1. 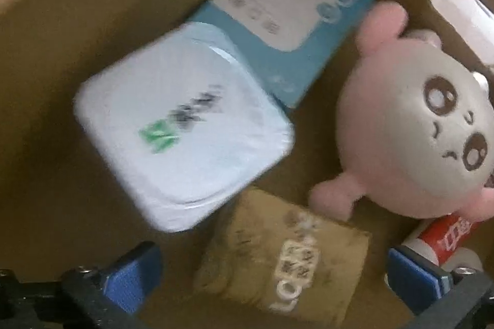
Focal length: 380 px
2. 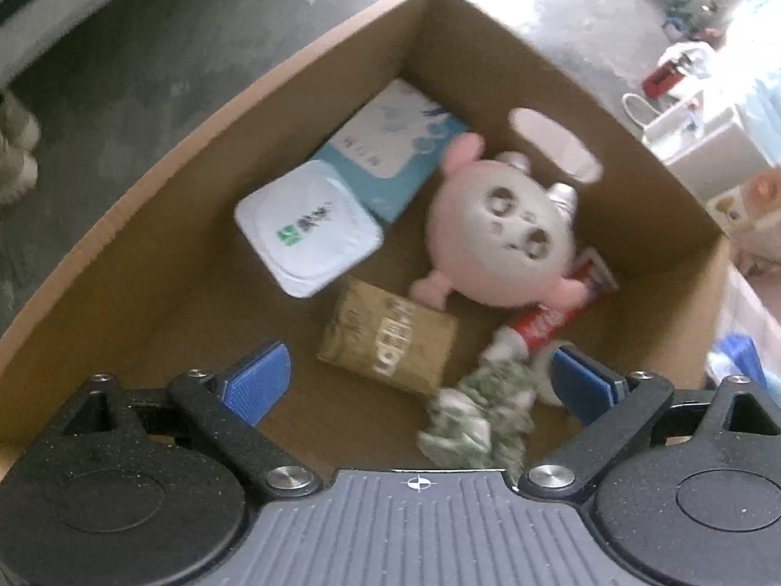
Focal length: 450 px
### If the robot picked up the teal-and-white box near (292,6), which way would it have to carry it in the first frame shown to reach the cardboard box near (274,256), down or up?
Down

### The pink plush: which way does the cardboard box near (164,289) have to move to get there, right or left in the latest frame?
Right

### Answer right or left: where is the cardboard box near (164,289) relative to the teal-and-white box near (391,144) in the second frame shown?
Left

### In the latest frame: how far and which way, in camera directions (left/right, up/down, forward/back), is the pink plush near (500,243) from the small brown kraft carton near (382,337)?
Right by 0.066 meters / up by 0.052 meters / forward by 0.002 meters

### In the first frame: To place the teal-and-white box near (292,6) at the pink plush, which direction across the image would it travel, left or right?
Right

